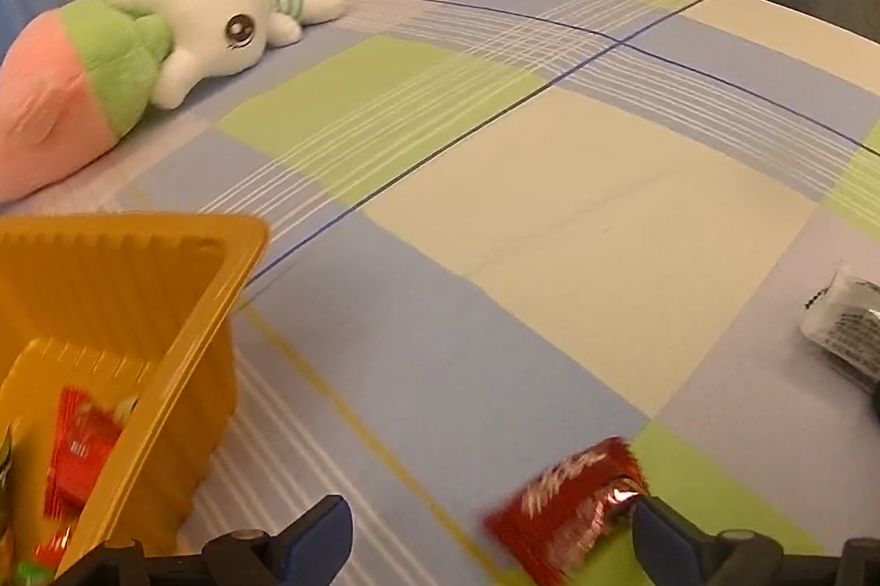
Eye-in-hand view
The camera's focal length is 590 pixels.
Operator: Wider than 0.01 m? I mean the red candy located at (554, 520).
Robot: Yep.
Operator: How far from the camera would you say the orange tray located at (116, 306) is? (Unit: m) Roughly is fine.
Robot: Approx. 0.21 m.
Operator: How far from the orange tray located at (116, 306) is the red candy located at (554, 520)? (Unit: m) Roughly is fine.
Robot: Approx. 0.20 m.
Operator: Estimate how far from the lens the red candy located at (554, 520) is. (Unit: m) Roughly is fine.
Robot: Approx. 0.16 m.
